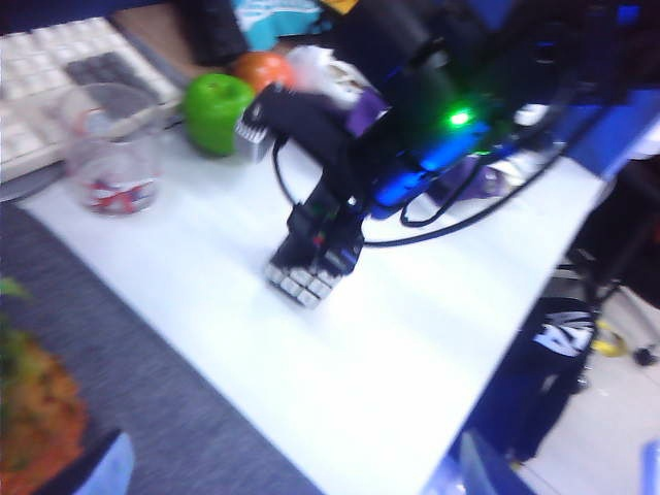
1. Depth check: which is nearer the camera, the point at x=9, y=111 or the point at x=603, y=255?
point at x=9, y=111
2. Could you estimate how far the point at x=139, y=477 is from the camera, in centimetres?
28.5
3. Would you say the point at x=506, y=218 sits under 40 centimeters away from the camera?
No
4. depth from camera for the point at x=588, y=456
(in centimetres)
131.2
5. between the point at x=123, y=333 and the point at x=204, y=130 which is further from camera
point at x=204, y=130
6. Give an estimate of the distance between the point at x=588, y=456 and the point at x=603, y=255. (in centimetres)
56.3
